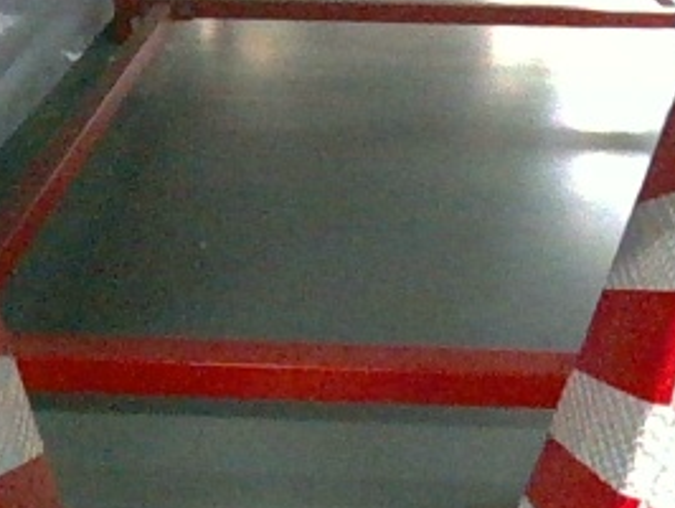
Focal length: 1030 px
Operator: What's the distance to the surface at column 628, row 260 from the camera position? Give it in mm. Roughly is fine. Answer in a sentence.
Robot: The distance from the camera to the surface at column 628, row 260 is 635 millimeters.
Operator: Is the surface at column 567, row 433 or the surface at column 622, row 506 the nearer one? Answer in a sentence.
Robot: Of the surface at column 567, row 433 and the surface at column 622, row 506, the camera is closer to the surface at column 622, row 506.
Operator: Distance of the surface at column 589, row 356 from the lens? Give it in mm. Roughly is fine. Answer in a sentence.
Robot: Measured from the camera, the surface at column 589, row 356 is 674 millimeters away.
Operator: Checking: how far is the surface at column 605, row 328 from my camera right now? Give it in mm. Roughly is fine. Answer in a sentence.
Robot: The camera depth at the surface at column 605, row 328 is 657 millimeters.
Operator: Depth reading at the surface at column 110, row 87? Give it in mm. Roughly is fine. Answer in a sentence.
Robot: The distance between the lens and the surface at column 110, row 87 is 1639 millimeters.
